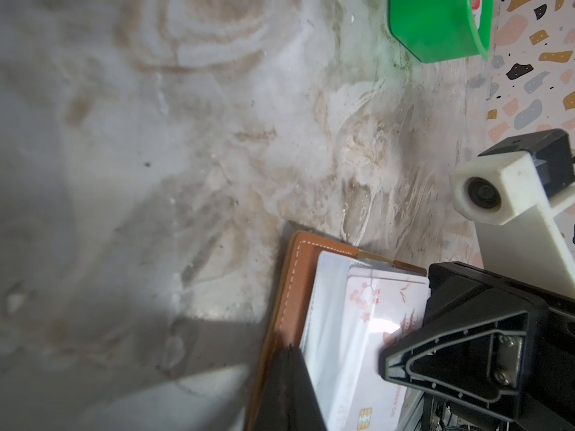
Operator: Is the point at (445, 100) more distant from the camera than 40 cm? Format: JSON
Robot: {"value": false}
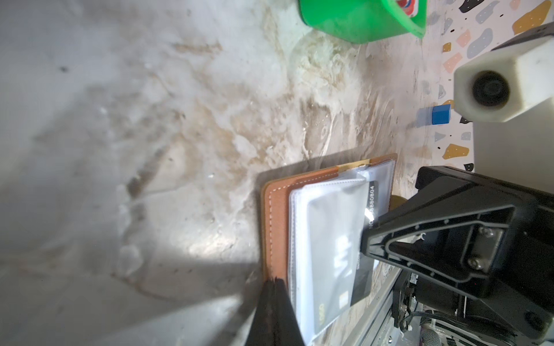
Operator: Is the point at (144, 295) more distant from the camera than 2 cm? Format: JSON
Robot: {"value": true}
